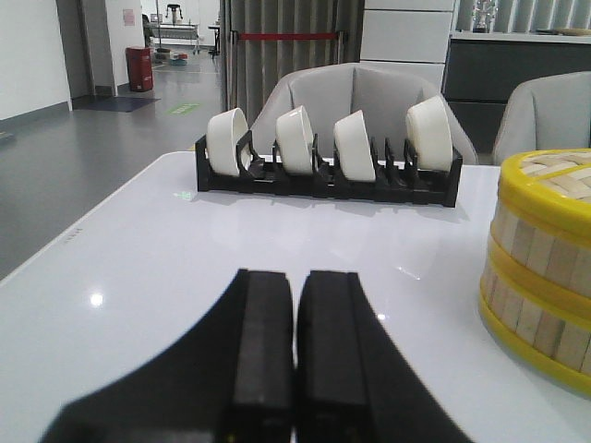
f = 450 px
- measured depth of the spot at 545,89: 1.039 meters
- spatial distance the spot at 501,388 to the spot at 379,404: 0.330 meters
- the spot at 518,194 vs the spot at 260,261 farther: the spot at 260,261
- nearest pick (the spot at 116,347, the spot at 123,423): the spot at 123,423
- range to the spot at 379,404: 0.078 meters
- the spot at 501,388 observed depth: 0.353 meters
